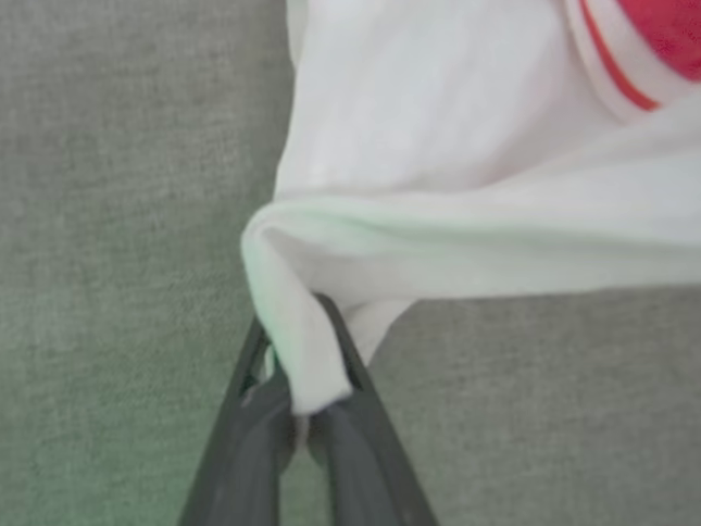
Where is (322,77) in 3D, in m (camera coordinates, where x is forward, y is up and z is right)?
(0.108, 0.038, -0.006)

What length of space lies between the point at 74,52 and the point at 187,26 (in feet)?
0.085

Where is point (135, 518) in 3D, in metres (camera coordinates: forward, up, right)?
(0.115, -0.055, -0.046)

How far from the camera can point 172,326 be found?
0.114 metres

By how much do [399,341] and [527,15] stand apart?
3.04 inches

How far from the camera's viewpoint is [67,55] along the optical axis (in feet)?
0.368

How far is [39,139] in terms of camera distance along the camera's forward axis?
0.363 ft

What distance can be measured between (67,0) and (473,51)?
3.62 inches

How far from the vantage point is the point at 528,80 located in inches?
4.65

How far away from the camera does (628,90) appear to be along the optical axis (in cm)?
12.1

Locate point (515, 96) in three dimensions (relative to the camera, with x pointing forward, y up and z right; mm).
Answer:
(117, 36, 35)

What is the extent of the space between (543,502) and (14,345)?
0.121m

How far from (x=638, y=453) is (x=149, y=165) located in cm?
12.7

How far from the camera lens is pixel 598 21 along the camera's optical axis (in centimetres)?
11.9

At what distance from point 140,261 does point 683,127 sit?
0.384 feet

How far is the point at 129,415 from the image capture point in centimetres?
11.4

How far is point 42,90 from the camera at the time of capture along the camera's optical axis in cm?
11.1

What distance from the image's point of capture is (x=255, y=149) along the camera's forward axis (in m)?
0.116
